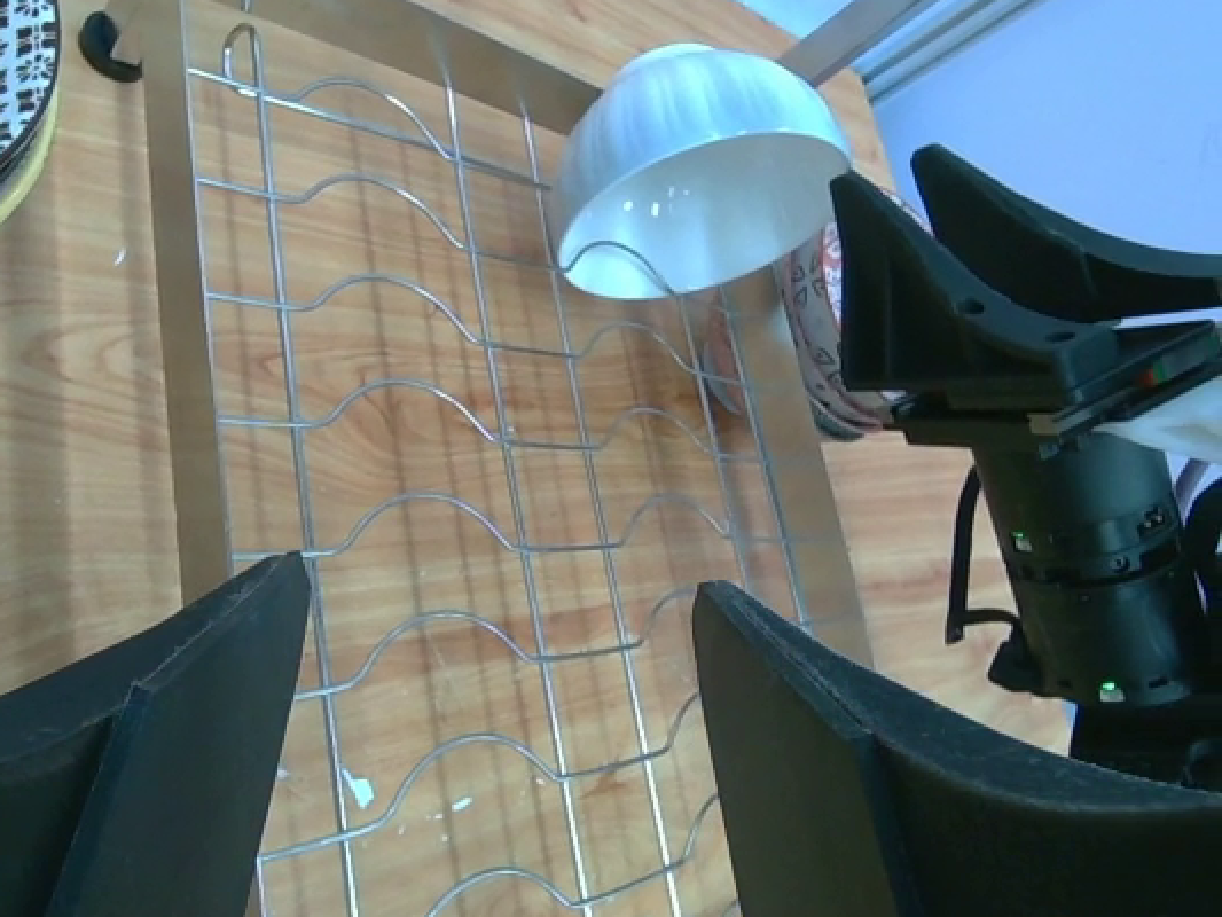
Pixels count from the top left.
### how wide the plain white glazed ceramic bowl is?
10.6 centimetres

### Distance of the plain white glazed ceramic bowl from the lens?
29.7 centimetres

